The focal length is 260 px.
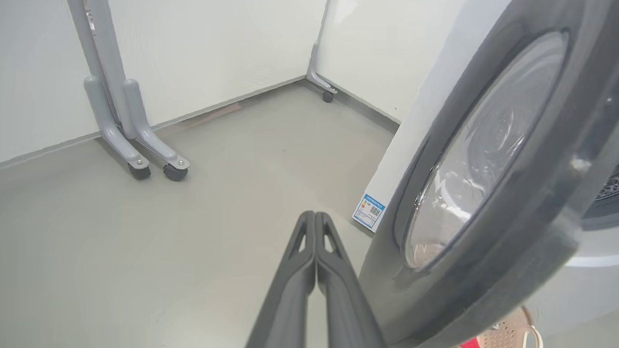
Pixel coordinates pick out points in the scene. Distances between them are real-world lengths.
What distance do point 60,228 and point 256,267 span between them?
403 mm

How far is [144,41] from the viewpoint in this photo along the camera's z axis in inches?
25.64

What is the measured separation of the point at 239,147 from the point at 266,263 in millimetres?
396

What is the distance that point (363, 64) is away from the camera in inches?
42.20

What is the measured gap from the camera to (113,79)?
0.64 m

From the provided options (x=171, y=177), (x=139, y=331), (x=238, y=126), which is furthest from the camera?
(x=238, y=126)

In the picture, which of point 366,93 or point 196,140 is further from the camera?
point 366,93

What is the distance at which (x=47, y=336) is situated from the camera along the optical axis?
0.38 metres

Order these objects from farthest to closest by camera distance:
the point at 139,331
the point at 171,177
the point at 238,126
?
1. the point at 238,126
2. the point at 171,177
3. the point at 139,331

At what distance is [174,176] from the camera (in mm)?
650

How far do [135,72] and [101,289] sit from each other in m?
0.53

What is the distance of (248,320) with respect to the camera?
504mm

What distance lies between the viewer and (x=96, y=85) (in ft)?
2.08

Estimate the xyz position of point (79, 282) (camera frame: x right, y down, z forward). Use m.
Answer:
(-0.420, 0.198, 0.439)

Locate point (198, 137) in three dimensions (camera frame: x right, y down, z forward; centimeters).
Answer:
(-33.7, -11.0, 79.0)

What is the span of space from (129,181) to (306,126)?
64.2 cm

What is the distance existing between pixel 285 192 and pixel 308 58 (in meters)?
0.73

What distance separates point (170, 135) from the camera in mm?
750

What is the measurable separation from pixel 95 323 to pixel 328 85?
1154 millimetres

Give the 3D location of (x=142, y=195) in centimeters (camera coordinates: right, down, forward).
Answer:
(-39.1, 5.1, 59.4)

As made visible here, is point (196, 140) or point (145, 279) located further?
point (196, 140)

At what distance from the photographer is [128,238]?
1.711ft

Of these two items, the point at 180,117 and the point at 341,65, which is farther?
the point at 341,65
